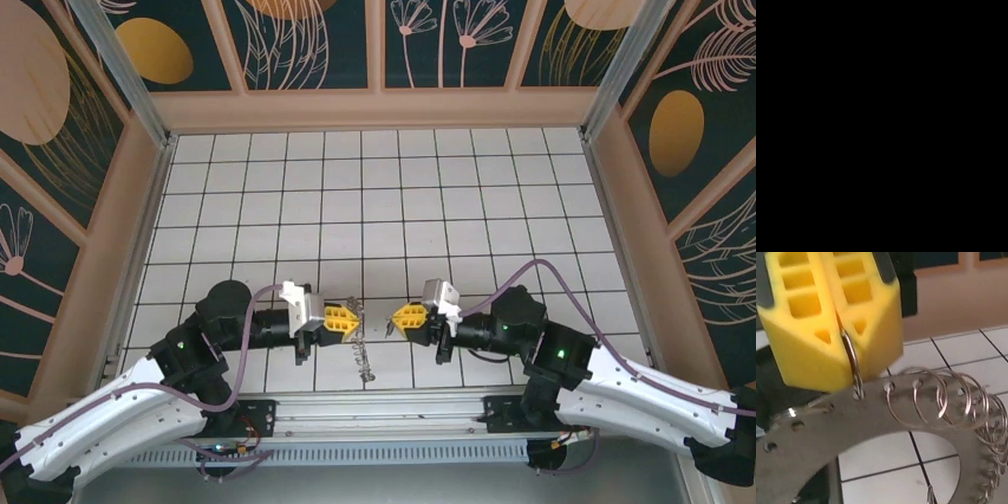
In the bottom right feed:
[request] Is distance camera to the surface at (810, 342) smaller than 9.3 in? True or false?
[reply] True
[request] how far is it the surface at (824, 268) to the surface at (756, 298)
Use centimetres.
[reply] 2.7
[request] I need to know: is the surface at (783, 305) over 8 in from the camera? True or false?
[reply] False
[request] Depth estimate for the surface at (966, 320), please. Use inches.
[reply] 30.3
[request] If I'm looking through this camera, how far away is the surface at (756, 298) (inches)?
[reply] 5.2
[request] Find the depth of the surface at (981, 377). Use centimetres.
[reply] 57.9
